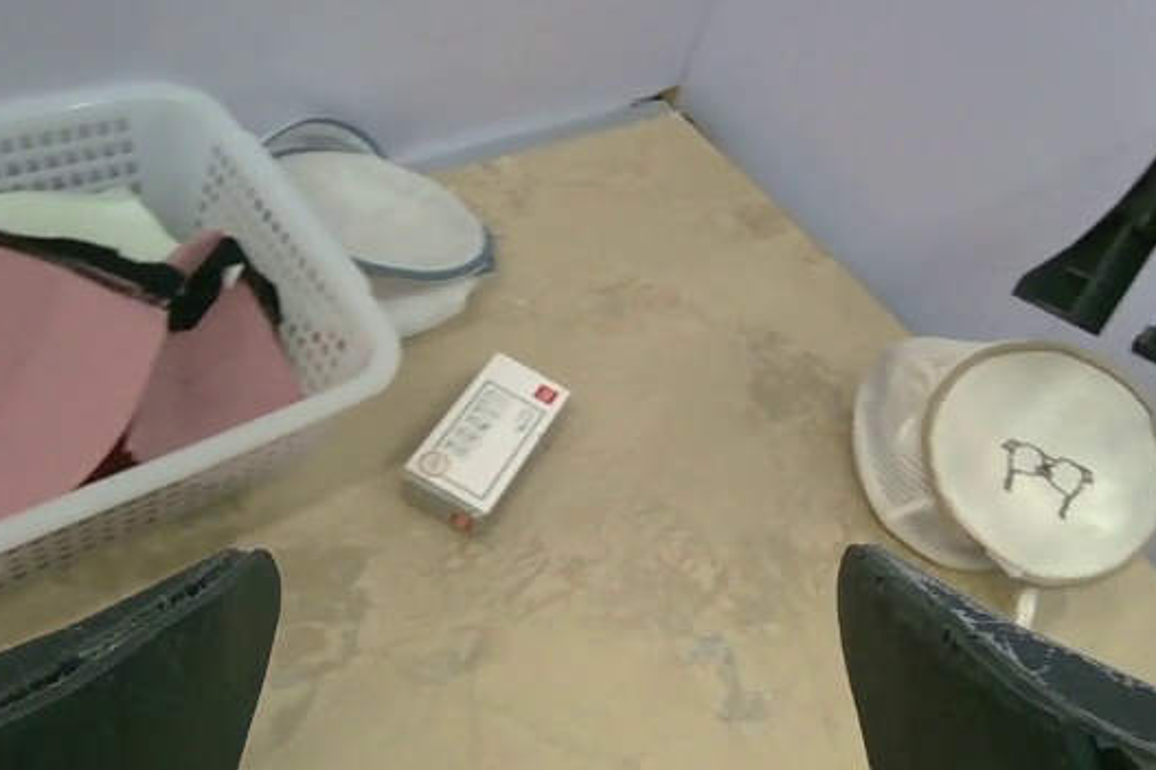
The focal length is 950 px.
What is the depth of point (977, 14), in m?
0.691
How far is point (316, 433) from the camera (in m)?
0.523
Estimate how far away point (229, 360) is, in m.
0.511
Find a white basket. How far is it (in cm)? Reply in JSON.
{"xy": [145, 137], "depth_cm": 56.6}
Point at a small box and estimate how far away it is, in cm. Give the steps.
Position in the image: (488, 435)
Edge pixels: (445, 415), (521, 467)
Size in the image = √((521 − 445)² + (467 − 415)²) = 92 px
Actual size ≈ 5.5 cm
Depth = focal length × actual size ÷ size in the image = 950 × 5.5 ÷ 92 = 56.8 cm
